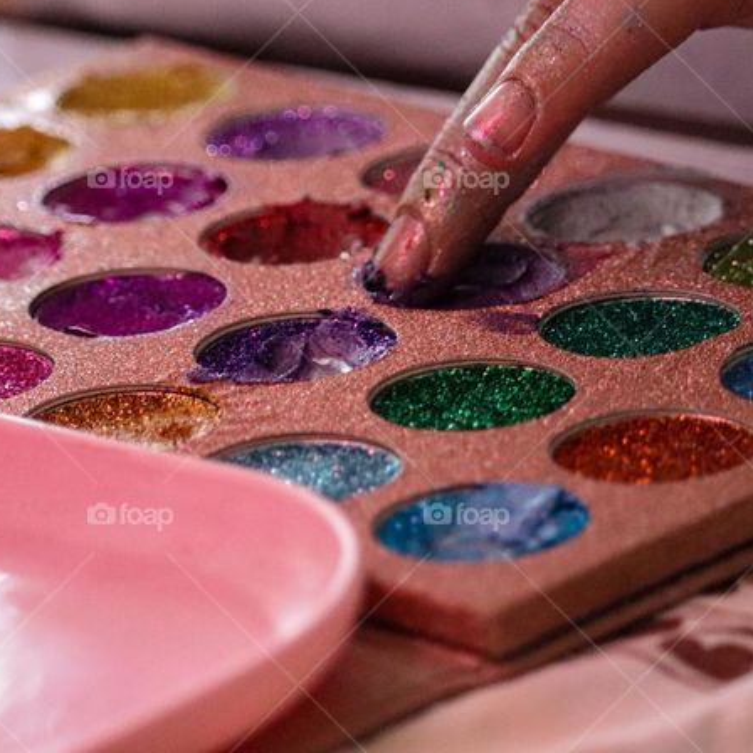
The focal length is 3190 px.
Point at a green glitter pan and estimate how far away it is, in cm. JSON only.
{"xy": [471, 397], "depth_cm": 38.4}
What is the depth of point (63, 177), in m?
0.460
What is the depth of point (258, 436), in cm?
37.3
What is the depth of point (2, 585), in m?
0.349
